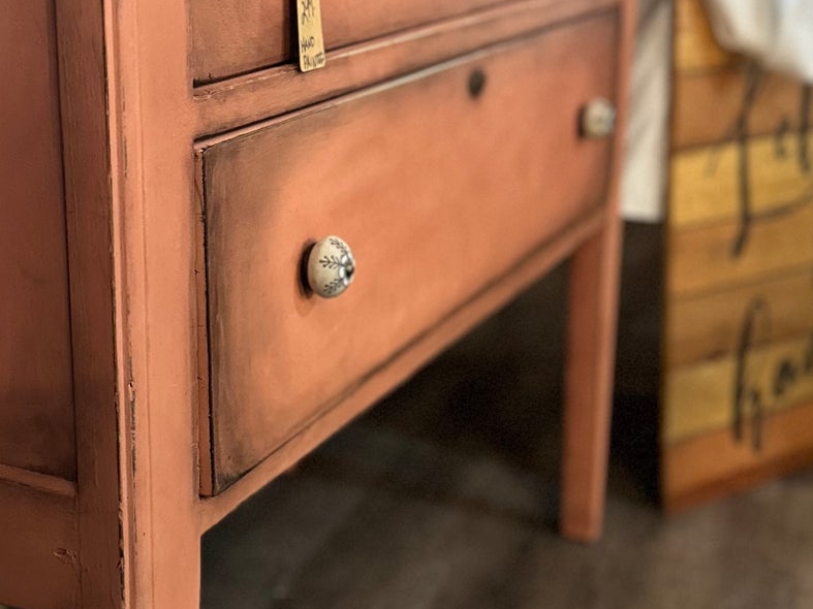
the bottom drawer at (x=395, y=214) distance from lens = 1.23 m.
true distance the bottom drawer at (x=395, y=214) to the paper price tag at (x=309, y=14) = 0.21 m.
